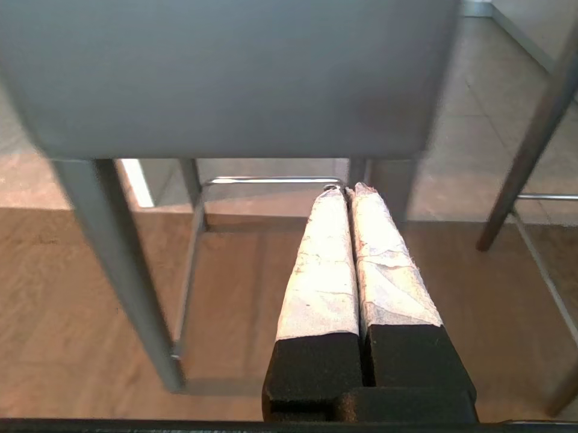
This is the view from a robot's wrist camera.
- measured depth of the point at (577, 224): 40.5 inches
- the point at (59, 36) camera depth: 11.8 inches
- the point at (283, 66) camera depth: 12.2 inches
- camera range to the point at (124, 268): 19.7 inches
